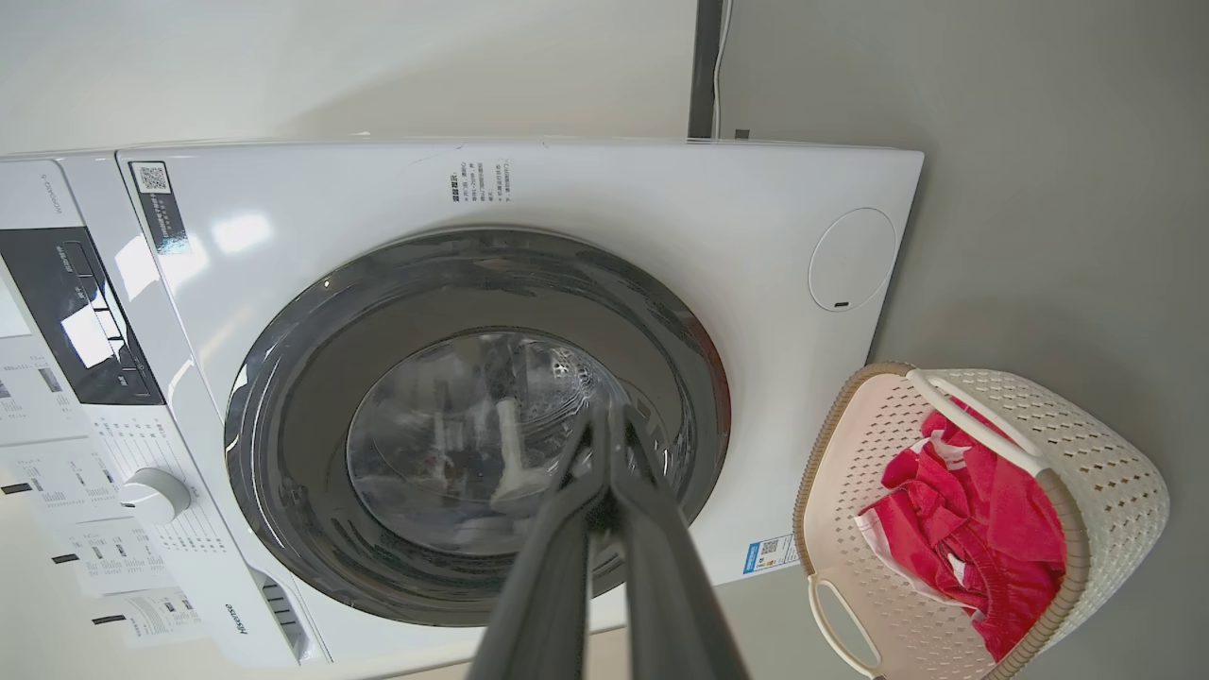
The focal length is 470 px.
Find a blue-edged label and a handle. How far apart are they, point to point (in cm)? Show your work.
Blue-edged label: pixel (770, 553), depth: about 71.6 cm
Handle: pixel (1030, 464), depth: about 28.4 cm
Offset in the image plane: about 21.5 cm
Depth offset = 71.6 - 28.4 = 43.2 cm
Straight-line distance = sqrt(offset in the image plane^2 + depth offset^2) = sqrt(21.5^2 + 43.2^2) = 48.3 cm
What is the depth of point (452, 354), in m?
0.465
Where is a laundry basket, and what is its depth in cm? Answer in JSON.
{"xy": [1098, 478], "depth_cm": 29.0}
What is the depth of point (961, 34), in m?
0.440
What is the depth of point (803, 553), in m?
0.547
